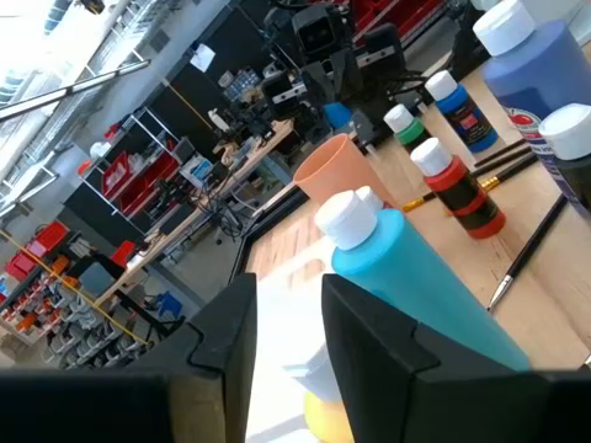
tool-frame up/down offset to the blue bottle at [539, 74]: up by 6.0 centimetres
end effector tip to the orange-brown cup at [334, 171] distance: 32.9 centimetres
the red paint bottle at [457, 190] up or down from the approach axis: down
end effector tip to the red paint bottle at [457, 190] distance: 28.3 centimetres
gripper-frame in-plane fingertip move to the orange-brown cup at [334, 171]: right by 7.3 centimetres, down by 3.5 centimetres
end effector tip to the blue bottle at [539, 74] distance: 23.4 centimetres
